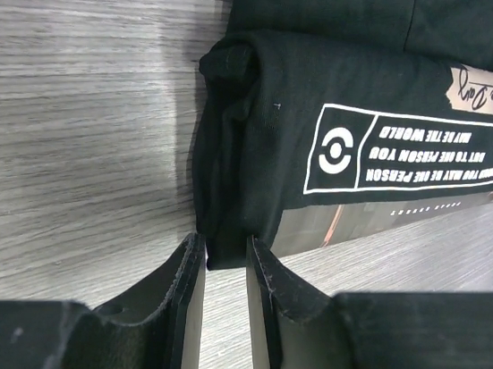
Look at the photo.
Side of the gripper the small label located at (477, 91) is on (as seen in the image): right
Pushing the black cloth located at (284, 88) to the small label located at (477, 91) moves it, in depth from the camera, farther
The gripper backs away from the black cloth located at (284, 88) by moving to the left.
